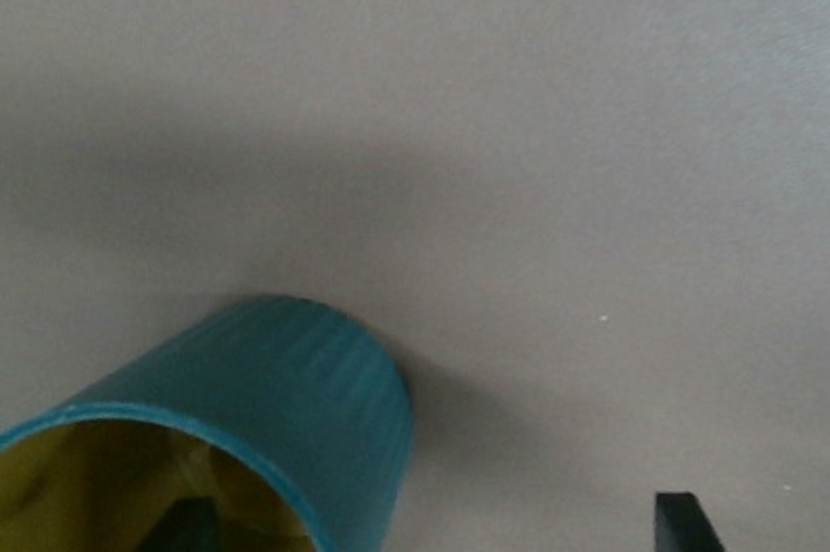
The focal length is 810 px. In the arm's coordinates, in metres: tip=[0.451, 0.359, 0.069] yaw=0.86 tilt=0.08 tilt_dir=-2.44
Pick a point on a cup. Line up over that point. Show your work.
Cup: pixel (310, 406)
Spot straight below the gripper: (467, 411)
Error right in the picture ~ -0.028 m
Error up in the picture ~ 0.020 m
Picture right, in the arm's axes = (cos(yaw), sin(yaw)) = (cos(0.86), sin(0.86)) = (0.652, 0.758)
Picture up, in the arm's axes = (-sin(yaw), cos(yaw)) = (-0.758, 0.652)
Move = error right * picture right + error up * picture up = -0.028 * (0.652, 0.758) + 0.020 * (-0.758, 0.652) = (-0.033, -0.008) m
New position = tip + move = (0.451, 0.359) + (-0.033, -0.008) = (0.418, 0.351) m
Distance to move = sqrt((-0.033)**2 + (-0.008)**2) = 0.034 m
Already lined up (within 0.02 m)? 0.034 >= 0.02, so no
